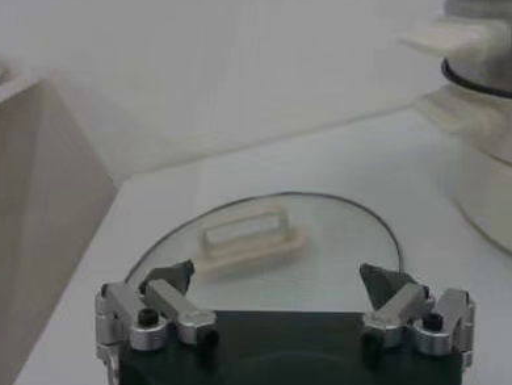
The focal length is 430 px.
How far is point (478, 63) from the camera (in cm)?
30.6
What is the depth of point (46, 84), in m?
0.660
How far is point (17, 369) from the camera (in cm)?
89.4
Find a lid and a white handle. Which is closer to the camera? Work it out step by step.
Lid: at (278, 247), depth ≈ 39.6 cm
White handle: at (462, 40), depth ≈ 27.9 cm
Depths: 27.9 < 39.6
Answer: white handle
